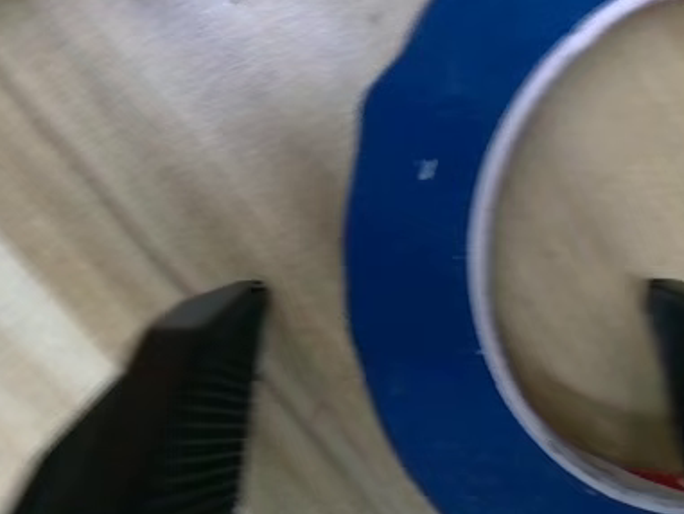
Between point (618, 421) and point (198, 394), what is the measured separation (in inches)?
2.75

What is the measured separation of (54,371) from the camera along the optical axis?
111 mm

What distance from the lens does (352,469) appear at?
0.11 metres

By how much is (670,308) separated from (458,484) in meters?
0.04

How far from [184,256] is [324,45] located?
1.47 inches

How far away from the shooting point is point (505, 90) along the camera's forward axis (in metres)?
0.10

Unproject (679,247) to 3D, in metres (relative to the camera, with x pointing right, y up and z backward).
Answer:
(0.053, 0.002, -0.107)

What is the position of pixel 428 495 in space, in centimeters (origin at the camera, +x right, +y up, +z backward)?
(1.2, -3.3, -9.8)

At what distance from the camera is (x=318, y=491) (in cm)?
11.4

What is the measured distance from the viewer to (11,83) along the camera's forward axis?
0.341 ft

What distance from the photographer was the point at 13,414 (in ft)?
0.37

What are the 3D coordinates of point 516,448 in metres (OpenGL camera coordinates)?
(0.024, -0.026, -0.096)

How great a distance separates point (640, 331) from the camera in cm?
11.0

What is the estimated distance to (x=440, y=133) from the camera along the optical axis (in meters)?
0.10

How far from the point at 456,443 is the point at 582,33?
59 millimetres

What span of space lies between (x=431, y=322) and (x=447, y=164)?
0.02 meters

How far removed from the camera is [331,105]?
0.10 m
